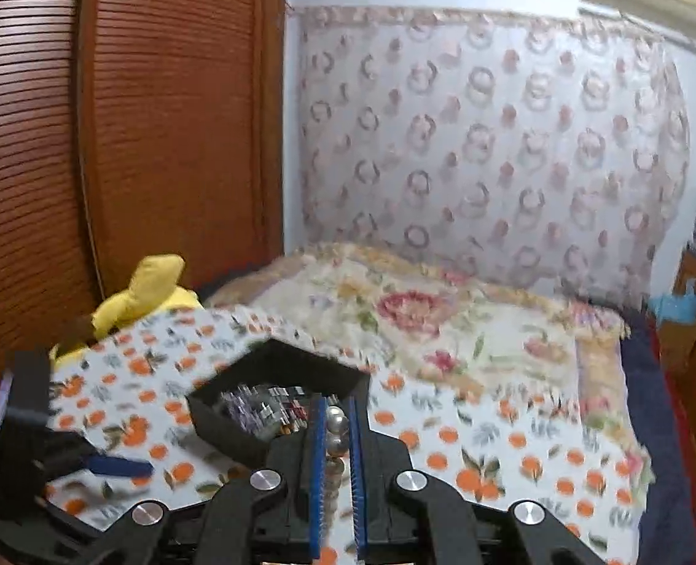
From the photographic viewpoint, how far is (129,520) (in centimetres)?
5.8

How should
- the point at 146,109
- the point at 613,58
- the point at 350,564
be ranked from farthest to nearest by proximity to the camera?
the point at 613,58 → the point at 146,109 → the point at 350,564

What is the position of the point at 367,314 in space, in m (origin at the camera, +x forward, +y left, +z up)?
(1.181, -0.060, -0.100)

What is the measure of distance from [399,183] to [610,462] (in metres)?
2.016

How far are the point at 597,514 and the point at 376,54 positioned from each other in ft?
7.514

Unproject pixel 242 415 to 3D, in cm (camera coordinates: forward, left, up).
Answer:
(33.2, 10.0, -12.5)

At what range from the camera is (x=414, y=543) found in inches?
2.44

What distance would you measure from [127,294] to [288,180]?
1845mm

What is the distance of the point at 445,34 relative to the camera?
1732mm

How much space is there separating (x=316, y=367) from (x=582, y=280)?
6.558 ft

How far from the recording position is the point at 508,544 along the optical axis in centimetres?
5.9

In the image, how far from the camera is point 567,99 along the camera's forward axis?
1581mm

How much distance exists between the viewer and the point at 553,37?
1.485m

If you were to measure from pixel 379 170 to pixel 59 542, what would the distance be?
2.241 metres

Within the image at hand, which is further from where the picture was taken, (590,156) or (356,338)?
(590,156)

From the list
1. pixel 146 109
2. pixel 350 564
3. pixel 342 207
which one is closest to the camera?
pixel 350 564

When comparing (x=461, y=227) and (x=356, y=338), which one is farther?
(x=461, y=227)

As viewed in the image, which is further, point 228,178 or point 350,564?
point 228,178

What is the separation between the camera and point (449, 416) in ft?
1.251

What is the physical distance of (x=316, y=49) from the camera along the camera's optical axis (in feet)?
6.723

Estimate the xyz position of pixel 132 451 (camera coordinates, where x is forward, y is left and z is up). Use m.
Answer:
(0.305, 0.216, -0.165)

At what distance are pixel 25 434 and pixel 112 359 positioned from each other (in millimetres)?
356

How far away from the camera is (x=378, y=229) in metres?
2.314
